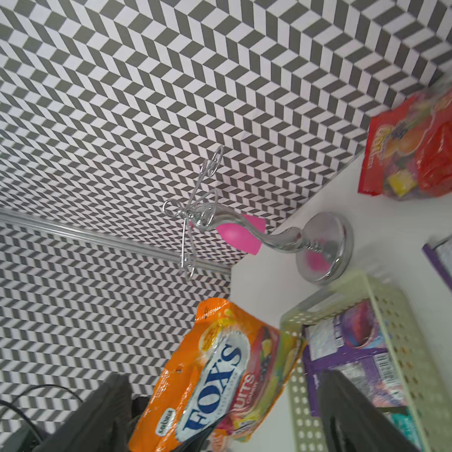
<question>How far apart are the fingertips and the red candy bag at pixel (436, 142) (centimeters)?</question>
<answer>37.8 centimeters</answer>
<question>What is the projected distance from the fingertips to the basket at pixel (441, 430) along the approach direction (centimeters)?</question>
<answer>8.4 centimeters</answer>
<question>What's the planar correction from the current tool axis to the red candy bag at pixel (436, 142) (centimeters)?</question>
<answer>right: 27.3 centimeters; up: 4.7 centimeters</answer>
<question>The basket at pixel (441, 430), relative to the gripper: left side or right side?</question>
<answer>right</answer>
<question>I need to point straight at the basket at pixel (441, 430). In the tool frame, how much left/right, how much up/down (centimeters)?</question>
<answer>right: 23.6 centimeters; down: 18.9 centimeters</answer>
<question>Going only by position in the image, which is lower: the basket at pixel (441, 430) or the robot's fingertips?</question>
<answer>the basket at pixel (441, 430)</answer>
